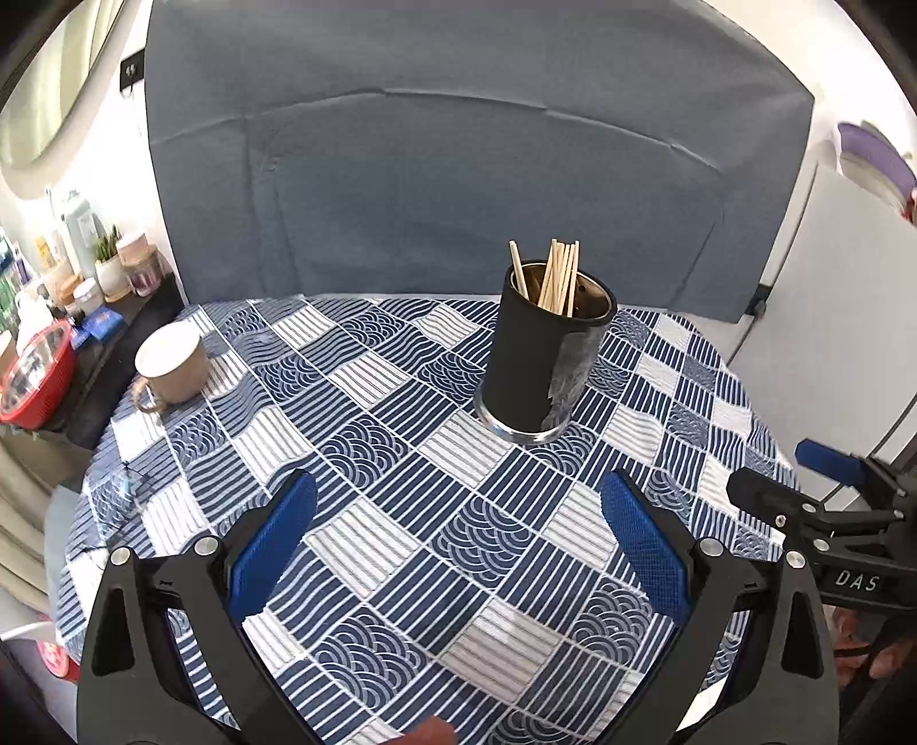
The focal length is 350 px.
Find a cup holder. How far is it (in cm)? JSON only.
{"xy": [545, 361], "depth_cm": 30.3}
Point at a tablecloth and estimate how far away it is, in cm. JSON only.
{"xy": [402, 516], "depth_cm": 30.5}
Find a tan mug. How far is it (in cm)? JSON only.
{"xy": [172, 361], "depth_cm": 32.0}
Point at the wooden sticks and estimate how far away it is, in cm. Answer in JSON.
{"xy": [559, 278], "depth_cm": 34.0}
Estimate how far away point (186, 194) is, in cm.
37.2
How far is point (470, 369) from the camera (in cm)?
45.6
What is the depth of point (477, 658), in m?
0.215
